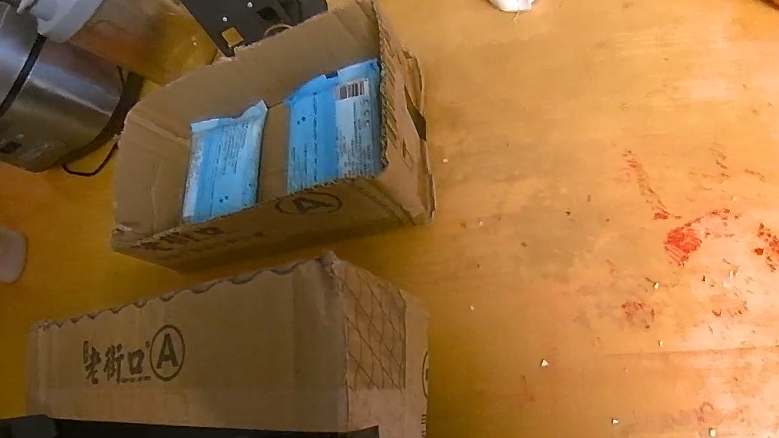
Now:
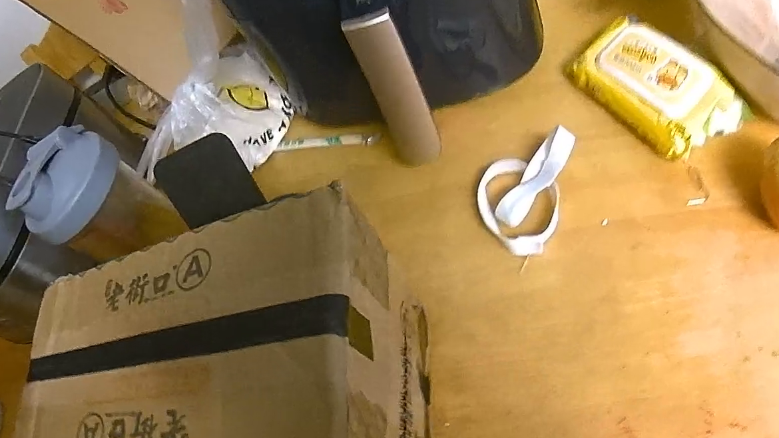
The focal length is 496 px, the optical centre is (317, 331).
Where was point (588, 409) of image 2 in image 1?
[590, 141]
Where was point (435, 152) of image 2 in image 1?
out of view
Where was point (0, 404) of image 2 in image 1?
[24, 238]
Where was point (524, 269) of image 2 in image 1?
[516, 22]
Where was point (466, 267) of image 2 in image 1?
[459, 23]
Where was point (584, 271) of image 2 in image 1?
[576, 22]
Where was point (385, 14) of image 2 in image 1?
out of view
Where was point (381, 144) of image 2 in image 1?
out of view
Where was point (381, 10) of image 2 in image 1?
out of view
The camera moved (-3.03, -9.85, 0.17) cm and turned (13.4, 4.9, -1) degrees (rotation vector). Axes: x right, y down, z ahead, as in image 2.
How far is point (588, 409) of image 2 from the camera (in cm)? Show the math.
Match in image 1: (590, 141)
Lens distortion: too large to triangulate
Depth ≈ 27.8 cm
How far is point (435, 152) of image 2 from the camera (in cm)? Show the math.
Match in image 1: out of view, so can't triangulate
Depth ≈ 34.7 cm
